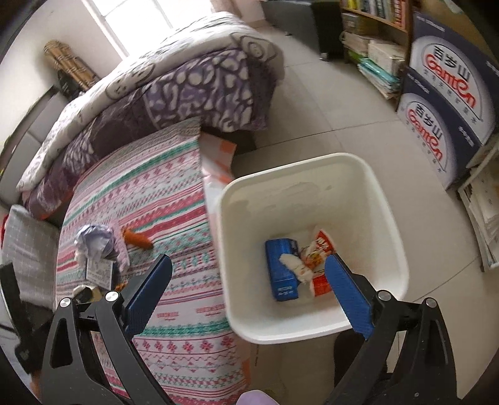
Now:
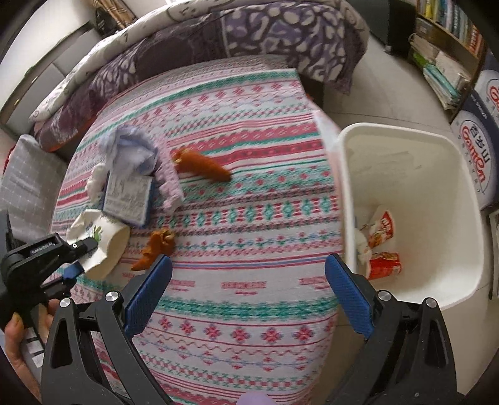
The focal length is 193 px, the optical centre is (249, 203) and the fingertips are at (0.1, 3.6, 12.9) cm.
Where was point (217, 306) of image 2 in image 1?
[157, 328]
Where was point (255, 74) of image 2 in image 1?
[167, 152]
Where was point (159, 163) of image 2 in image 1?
[115, 240]
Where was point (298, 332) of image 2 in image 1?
[202, 344]
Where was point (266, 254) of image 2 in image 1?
[176, 294]
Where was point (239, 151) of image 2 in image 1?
[156, 225]
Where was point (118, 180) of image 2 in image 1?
[93, 261]
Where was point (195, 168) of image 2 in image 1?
[133, 242]
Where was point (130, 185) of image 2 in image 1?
[101, 264]
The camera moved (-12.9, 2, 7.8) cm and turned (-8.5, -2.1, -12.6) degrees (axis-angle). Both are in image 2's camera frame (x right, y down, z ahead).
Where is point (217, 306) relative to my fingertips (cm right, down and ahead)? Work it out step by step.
Match in image 1: (157, 328)
Lens distortion: too large to triangulate
Estimated depth ~ 16.1 cm
Right of the camera ~ -3.0 cm
Down from the camera ~ 9.6 cm
From the fingertips = (right, down, depth) - fingertips = (-3.0, 9.6, 16.1) - (0.1, 3.6, 12.9) = (-3.1, 6.0, 3.2) cm
Would closing now pinch that exact spot? no
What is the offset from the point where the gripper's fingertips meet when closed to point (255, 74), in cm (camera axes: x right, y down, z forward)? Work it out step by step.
Match in image 1: (167, 152)
Lens distortion: too large to triangulate
Estimated depth ~ 25.3 cm
Right of the camera ~ 1.0 cm
Down from the camera ~ -20.3 cm
From the fingertips = (right, down, depth) - fingertips = (1.0, -20.3, 25.3) - (0.1, 3.6, 12.9) = (0.9, -23.9, 12.4) cm
Would closing now pinch that exact spot? no
